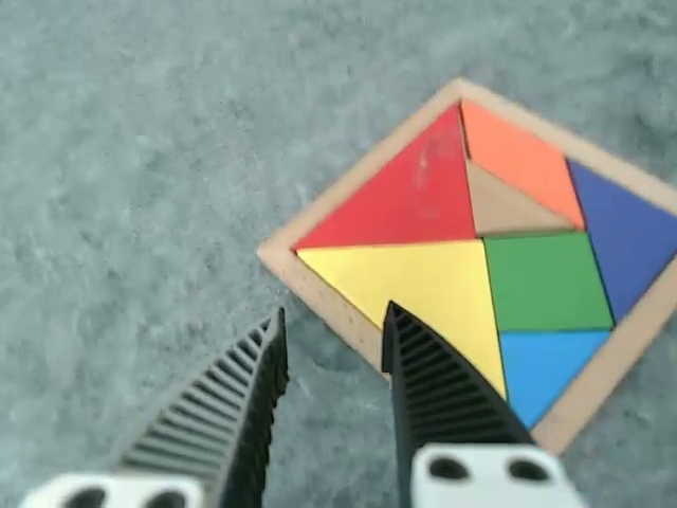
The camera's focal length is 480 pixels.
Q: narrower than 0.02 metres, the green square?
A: no
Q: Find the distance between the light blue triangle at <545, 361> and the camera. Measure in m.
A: 0.154
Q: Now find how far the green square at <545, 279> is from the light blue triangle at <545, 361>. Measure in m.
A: 0.028
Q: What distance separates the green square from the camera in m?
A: 0.164
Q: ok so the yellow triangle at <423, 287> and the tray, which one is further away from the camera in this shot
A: tray
